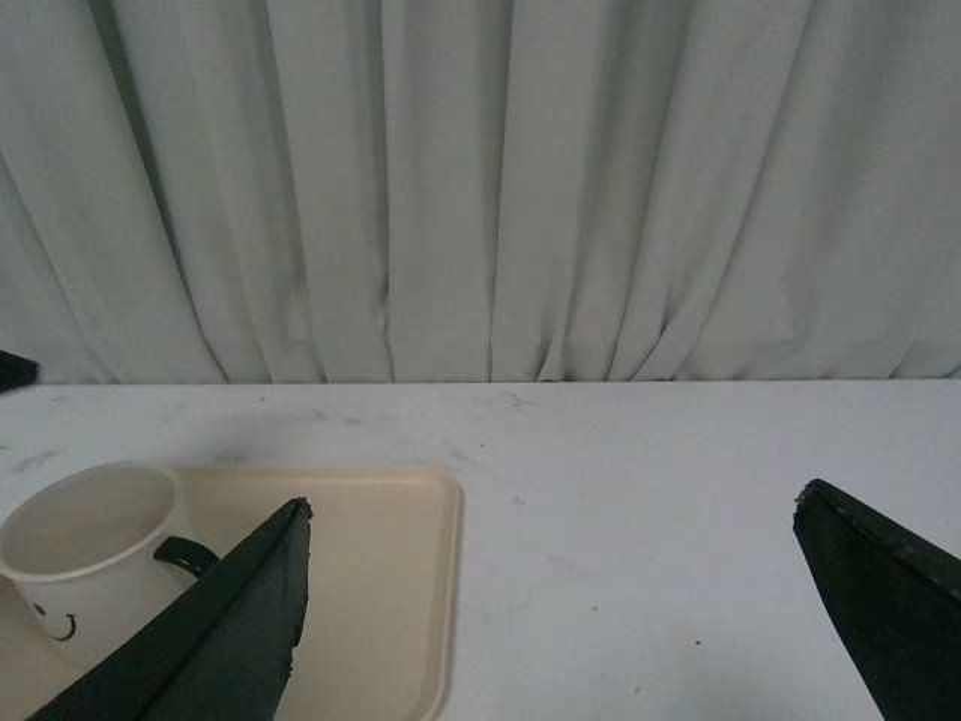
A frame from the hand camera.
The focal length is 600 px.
Q: Give the position of the mug in the camera frame (x forward, y left, z up), in cm.
A: 31.5, 18.7, -10.3
Q: Could you estimate the x, y, z coordinates of the handle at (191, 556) relative to the camera? I'd like them in cm, and the axes are x forward, y left, z up.
A: 33.0, 16.1, -10.5
